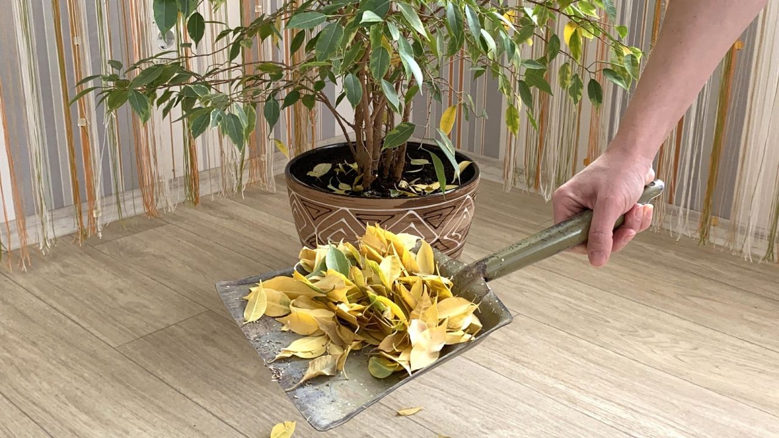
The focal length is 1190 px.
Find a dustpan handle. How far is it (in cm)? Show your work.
Pixel: (551, 241)
Endpoints: (481, 272), (664, 185)
Span in the image = sqrt((664 - 481)^2 + (272 - 185)^2) = 203 px
True span: about 20.6 cm
Distance from the camera = focal length * true span / span in the image = 1190 * 20.6 / 203 = 120.8 cm
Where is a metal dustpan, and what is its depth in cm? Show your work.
Pixel: (360, 383)
Endpoints: (275, 377), (662, 187)
Span in the image = sqrt((662 - 275)^2 + (377 - 187)^2) = 431 px
True span: about 42.9 cm
Distance from the camera = focal length * true span / span in the image = 1190 * 42.9 / 431 = 118.4 cm
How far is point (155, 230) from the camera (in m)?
2.00
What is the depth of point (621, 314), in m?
1.70
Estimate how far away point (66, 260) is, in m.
1.86
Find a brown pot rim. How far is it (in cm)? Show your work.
Pixel: (384, 199)
Endpoints: (284, 174), (478, 184)
Span in the image = sqrt((478 - 284)^2 + (184 - 174)^2) = 194 px
True span: about 26.0 cm
Distance from the camera = focal length * true span / span in the image = 1190 * 26.0 / 194 = 159.5 cm
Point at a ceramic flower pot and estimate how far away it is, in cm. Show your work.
Pixel: (381, 212)
Endpoints: (289, 198), (472, 216)
Span in the image = sqrt((472 - 289)^2 + (216 - 198)^2) = 184 px
True span: about 24.4 cm
Distance from the camera = focal length * true span / span in the image = 1190 * 24.4 / 184 = 157.8 cm
